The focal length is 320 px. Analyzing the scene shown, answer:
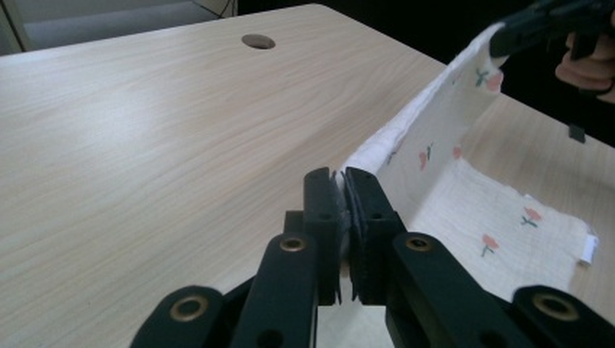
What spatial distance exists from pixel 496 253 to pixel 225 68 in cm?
34.6

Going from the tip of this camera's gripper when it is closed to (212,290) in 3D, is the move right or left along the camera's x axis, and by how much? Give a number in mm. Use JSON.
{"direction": "left", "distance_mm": 29}

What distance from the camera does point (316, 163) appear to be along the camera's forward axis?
297 mm

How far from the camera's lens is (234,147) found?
11.41 inches

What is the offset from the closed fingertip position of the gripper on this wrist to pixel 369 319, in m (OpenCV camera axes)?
(0.030, 0.088, 0.090)

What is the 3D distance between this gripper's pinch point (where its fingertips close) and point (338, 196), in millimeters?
8

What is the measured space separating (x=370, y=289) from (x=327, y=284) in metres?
0.011

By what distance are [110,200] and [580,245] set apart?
0.406 meters

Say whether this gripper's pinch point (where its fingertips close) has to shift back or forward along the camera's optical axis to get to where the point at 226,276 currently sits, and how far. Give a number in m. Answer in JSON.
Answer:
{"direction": "forward", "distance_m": 0.091}

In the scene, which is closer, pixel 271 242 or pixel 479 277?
pixel 271 242

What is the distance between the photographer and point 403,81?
0.460 metres

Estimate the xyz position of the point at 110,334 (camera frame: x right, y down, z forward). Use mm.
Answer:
(-105, 87, 168)

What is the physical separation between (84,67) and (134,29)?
1371mm

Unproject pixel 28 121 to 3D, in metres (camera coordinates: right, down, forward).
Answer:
(-0.232, -0.044, 0.260)

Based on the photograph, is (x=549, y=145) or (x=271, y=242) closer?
(x=271, y=242)

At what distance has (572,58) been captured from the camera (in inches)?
10.53

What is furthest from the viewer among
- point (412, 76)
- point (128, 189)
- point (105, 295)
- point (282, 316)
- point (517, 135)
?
point (412, 76)

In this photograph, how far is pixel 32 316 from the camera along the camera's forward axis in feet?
0.547

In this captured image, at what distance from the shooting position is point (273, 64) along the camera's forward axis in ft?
1.362

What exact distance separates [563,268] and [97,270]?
0.357m

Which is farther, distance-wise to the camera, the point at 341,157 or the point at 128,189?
the point at 341,157

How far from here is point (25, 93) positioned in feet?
0.923

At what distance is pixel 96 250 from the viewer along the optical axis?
198 mm

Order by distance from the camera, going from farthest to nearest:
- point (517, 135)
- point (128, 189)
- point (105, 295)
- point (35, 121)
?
point (517, 135)
point (35, 121)
point (128, 189)
point (105, 295)

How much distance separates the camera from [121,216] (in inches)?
8.57

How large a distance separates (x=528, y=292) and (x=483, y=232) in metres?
0.251

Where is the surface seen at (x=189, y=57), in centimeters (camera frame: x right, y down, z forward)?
(-14.4, -14.3, 38.4)
